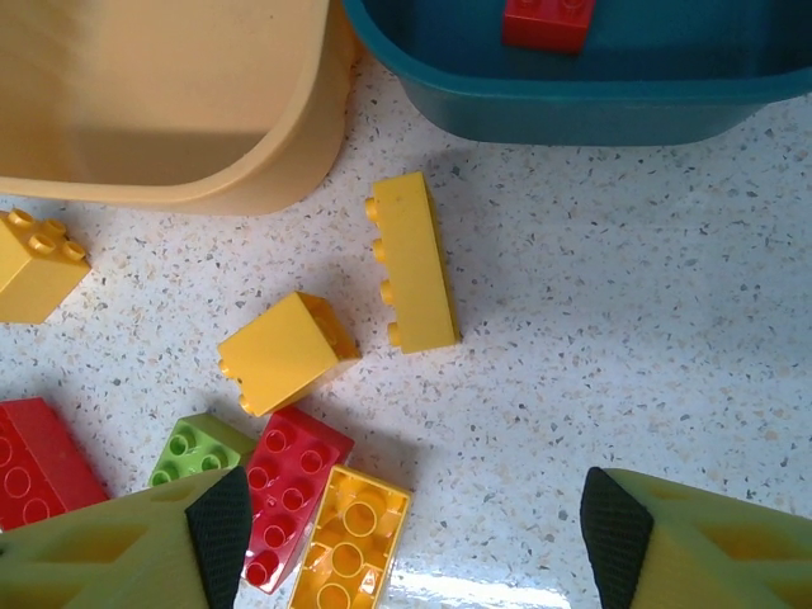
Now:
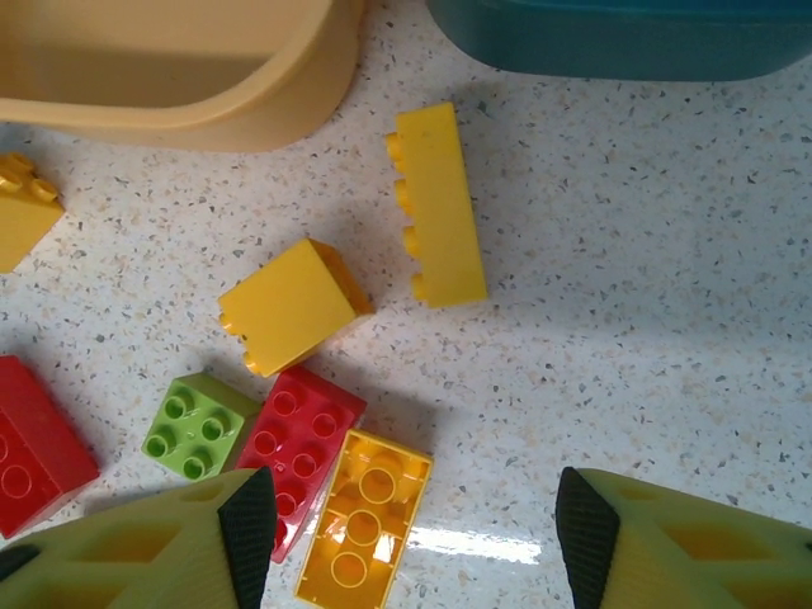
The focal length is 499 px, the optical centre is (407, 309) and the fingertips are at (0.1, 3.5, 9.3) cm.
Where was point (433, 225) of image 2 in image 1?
[405, 279]
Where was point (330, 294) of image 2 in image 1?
[315, 341]
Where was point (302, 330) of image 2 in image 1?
[291, 373]
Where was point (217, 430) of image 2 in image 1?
[215, 466]
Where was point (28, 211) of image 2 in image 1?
[59, 269]
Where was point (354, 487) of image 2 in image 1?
[339, 521]
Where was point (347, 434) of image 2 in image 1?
[331, 470]
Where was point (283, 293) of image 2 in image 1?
[274, 341]
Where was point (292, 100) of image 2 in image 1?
[282, 174]
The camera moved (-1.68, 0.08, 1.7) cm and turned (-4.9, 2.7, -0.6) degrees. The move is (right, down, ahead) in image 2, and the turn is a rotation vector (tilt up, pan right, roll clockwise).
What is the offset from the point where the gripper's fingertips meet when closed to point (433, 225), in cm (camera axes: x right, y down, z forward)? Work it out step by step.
In image 1: (405, 279)
Lens distortion: small
Without the rotation = (405, 279) rotated by (4.9, -2.7, 0.6) degrees = (382, 236)
Parallax in x = 382 - 433 = -51 px
Pixels from centre = 382 - 407 = -25 px
Depth = (focal length * move right - pixels from centre * move ahead) / parallax = (499 * (-1.68) - (-25) * 1.7) / (-51) = (-838.32 - (-42.5)) / (-51) = -795.82 / (-51) = 15.6 cm
Right of the camera = (x - centre x) * depth / focal length = (433 - 407) * 15.6 / 499 = 0.8 cm
Down from the camera = (y - centre y) * depth / focal length = (225 - 309) * 15.6 / 499 = -2.6 cm
Offset = (right, down, depth) - fingertips = (0.8, -2.6, 15.6) - (0.1, 3.5, 9.3) = (0.7, -6.1, 6.3) cm
Would closing now pinch that exact spot? no
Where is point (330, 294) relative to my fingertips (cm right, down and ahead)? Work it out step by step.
In image 1: (315, 341)
Lens distortion: small
Without the rotation = (315, 341) rotated by (4.9, -2.7, 0.6) degrees = (291, 297)
Parallax in x = 291 - 330 = -39 px
Pixels from centre = 291 - 407 = -116 px
Depth = (focal length * move right - pixels from centre * move ahead) / parallax = (499 * (-1.68) - (-116) * 1.7) / (-39) = (-838.32 - (-197.2)) / (-39) = -641.12 / (-39) = 16.4 cm
Right of the camera = (x - centre x) * depth / focal length = (330 - 407) * 16.4 / 499 = -2.5 cm
Down from the camera = (y - centre y) * depth / focal length = (294 - 309) * 16.4 / 499 = -0.5 cm
Offset = (right, down, depth) - fingertips = (-2.5, -0.5, 16.4) - (0.1, 3.5, 9.3) = (-2.6, -4.0, 7.1) cm
Would closing now pinch that exact spot? no
